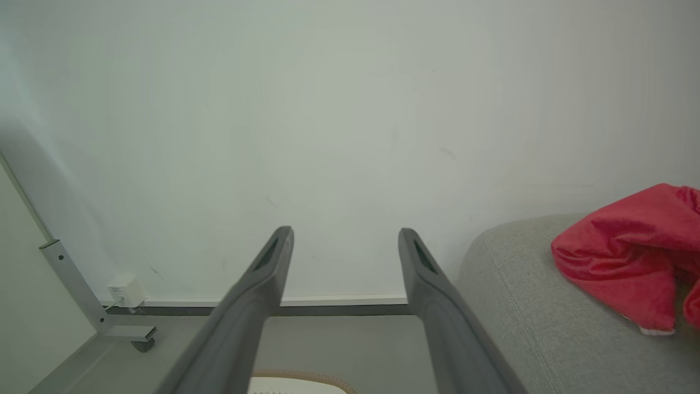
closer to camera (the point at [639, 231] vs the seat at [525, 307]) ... The point at [639, 231].
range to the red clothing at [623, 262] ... 0.251 m.
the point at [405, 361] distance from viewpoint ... 0.632 m.
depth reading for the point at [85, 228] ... 0.847 m.
